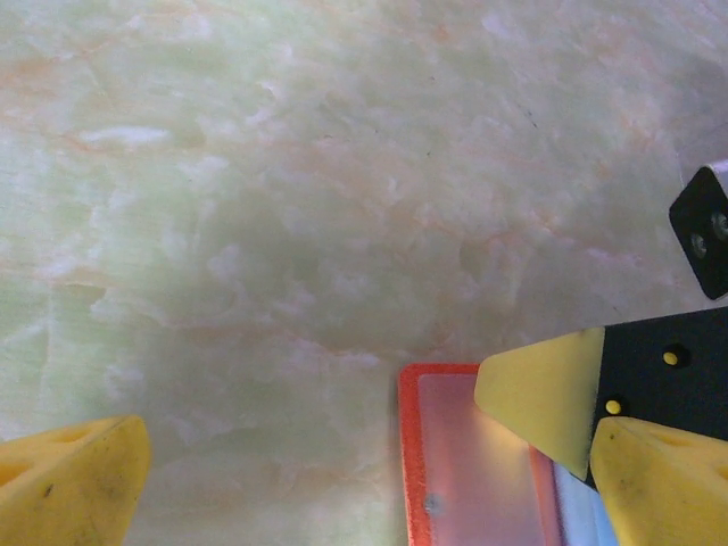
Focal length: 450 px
point-to-point distance the surface at <347, 112>–the surface at <142, 143> ... 0.091 m
range to the surface at <506, 216> ... 0.227 m
measured depth of the surface at <370, 189> ... 0.203 m
